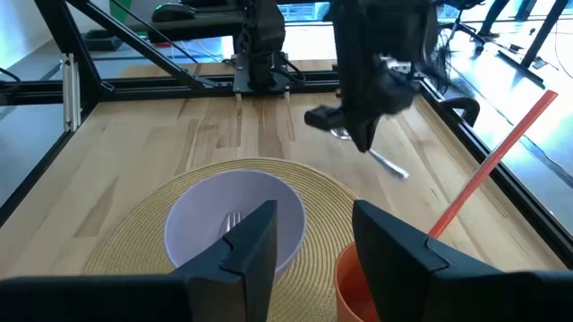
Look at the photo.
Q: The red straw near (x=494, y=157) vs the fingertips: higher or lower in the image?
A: Higher
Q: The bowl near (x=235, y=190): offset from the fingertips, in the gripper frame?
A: Left 81 millimetres, down 106 millimetres and forward 230 millimetres
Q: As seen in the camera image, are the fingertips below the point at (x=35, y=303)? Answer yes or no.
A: No
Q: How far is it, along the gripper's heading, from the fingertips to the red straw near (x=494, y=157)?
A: Approximately 96 millimetres
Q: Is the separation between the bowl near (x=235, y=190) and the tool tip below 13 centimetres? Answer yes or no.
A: No
